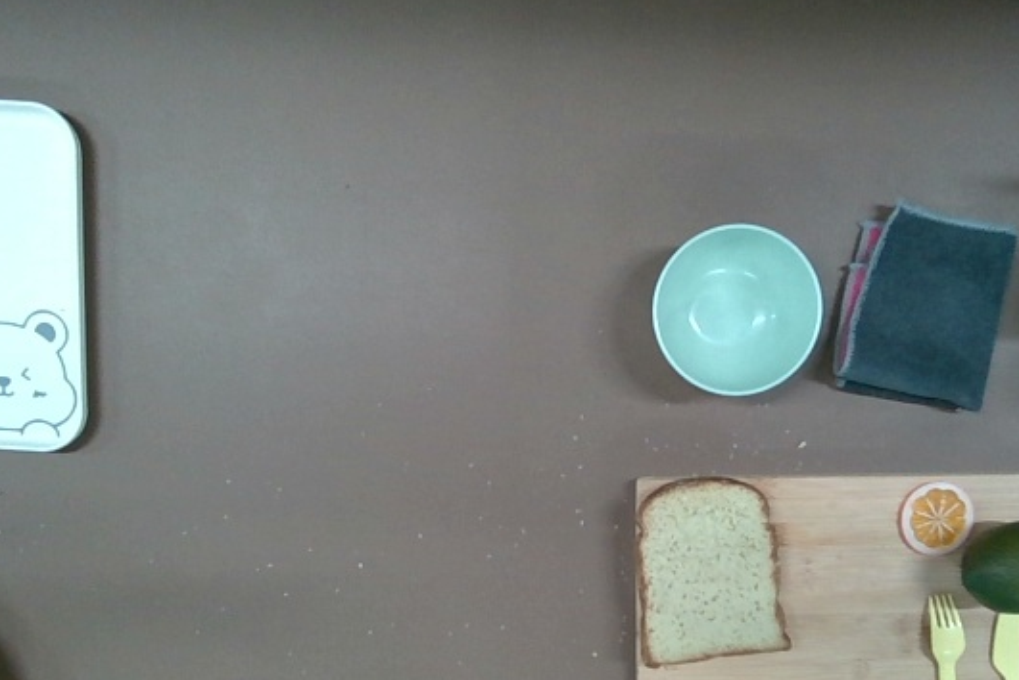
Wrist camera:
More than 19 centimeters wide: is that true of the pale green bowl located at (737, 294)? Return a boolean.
False
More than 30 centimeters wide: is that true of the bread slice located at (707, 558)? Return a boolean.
False
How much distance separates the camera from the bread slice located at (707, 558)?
The bread slice located at (707, 558) sits about 58.0 centimeters away.
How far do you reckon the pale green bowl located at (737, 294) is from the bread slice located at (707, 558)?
Roughly 20.3 centimeters in a straight line.
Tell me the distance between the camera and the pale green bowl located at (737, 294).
55.6 centimeters or so.
